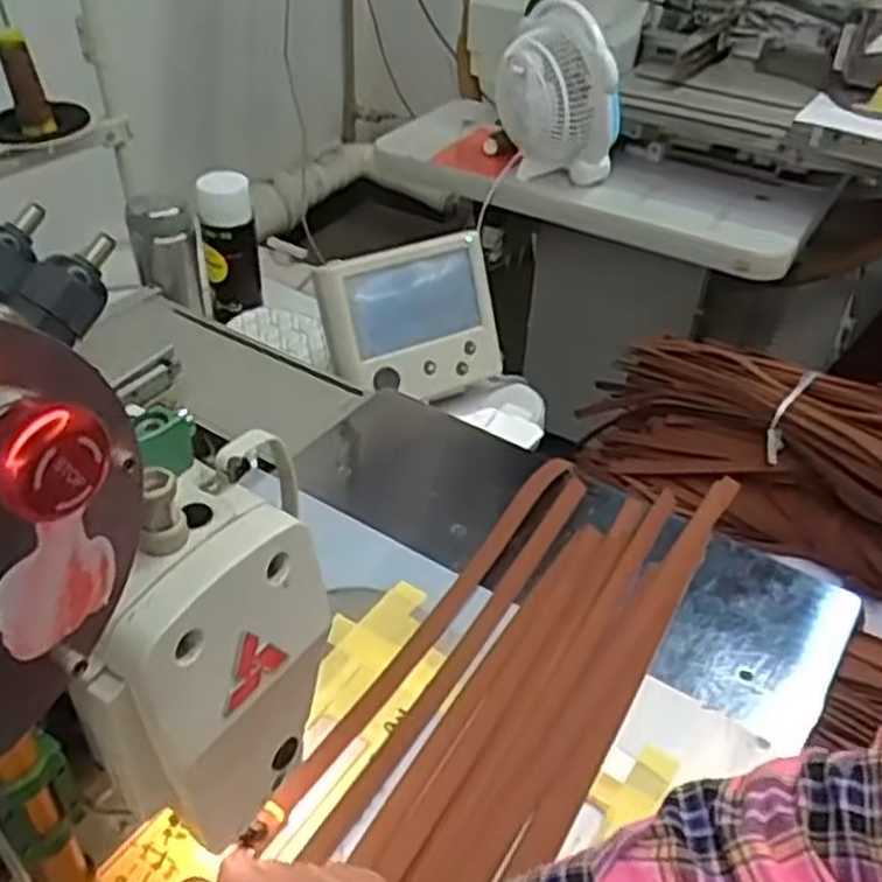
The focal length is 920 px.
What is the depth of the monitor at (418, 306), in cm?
102.3
